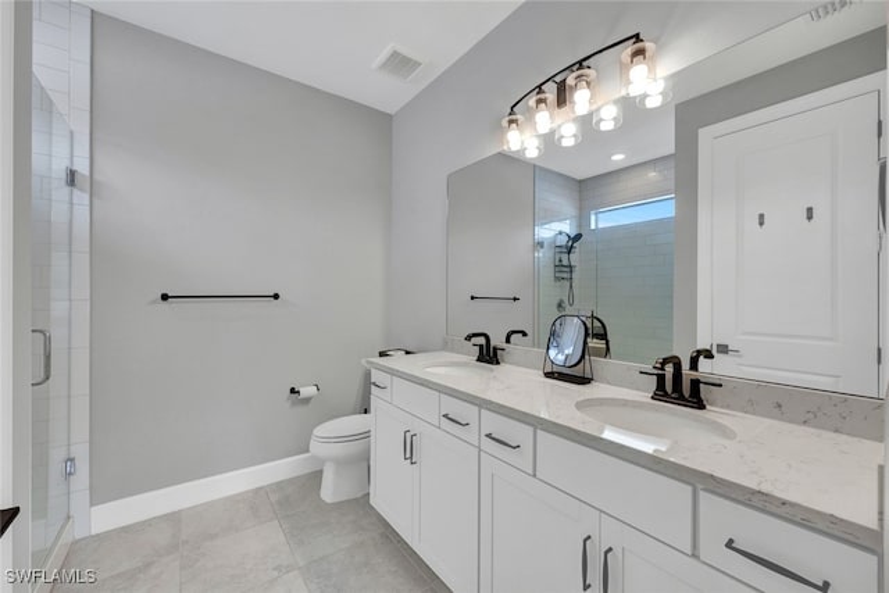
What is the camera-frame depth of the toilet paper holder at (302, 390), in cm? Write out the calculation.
Opposite edges: (289, 394), (320, 389)
Real span across the view ~ 20.6 cm
Span in pixels = sqrt((320 - 289)**2 + (394 - 389)**2) = 31 px
Focal length ~ 360 px
Distance from the camera = focal length * real span / span in pixels = 360 * 20.6 / 31 = 239.2 cm
